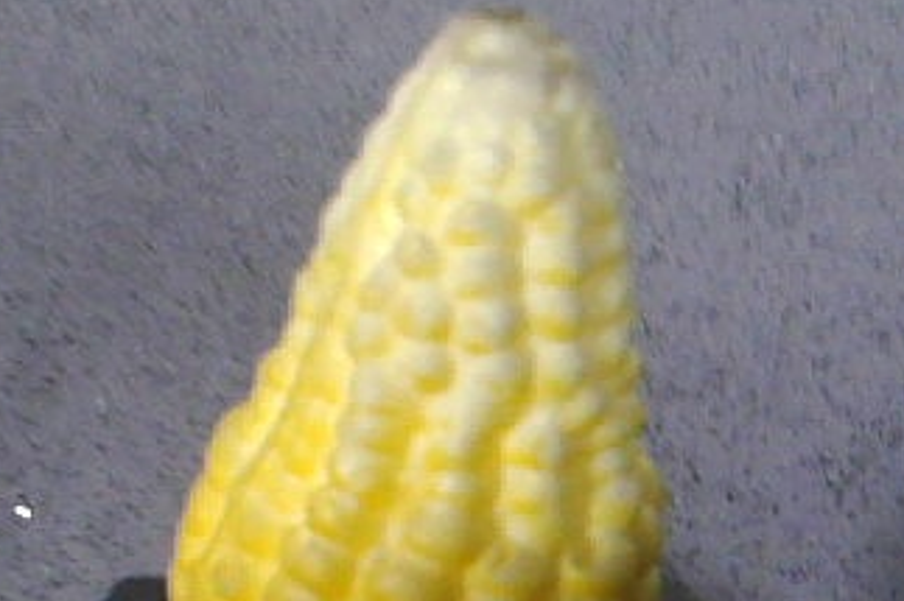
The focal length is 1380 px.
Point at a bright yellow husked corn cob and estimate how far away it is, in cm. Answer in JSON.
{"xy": [418, 554], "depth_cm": 9.8}
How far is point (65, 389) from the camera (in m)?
0.472
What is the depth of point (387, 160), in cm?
10.0
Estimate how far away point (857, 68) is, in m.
0.460
